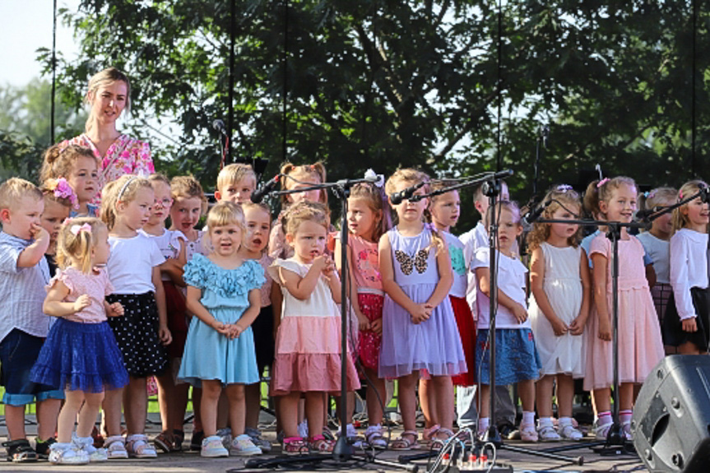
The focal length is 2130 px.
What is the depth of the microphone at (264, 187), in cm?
1043.7
